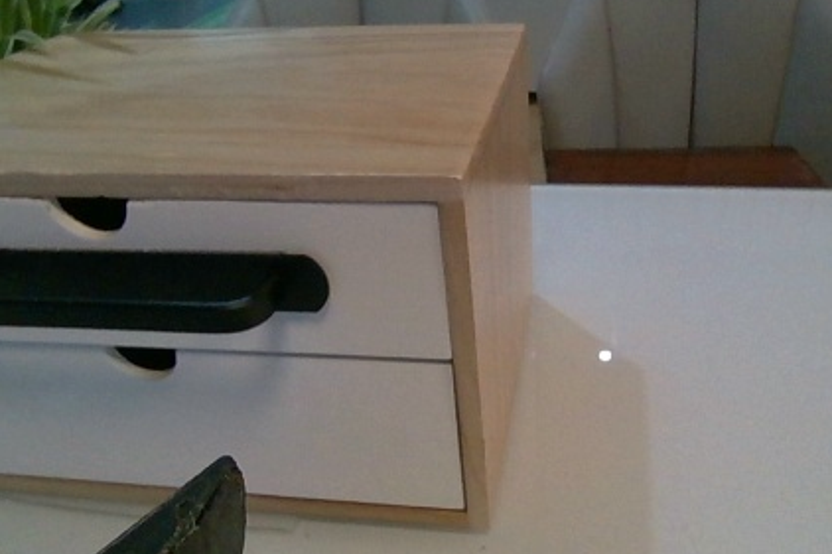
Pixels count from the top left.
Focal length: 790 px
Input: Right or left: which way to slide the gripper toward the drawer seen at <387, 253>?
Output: left
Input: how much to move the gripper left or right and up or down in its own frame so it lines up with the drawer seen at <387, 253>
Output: left 5.7 centimetres and down 7.7 centimetres
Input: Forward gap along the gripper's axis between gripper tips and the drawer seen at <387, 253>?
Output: 22.7 centimetres
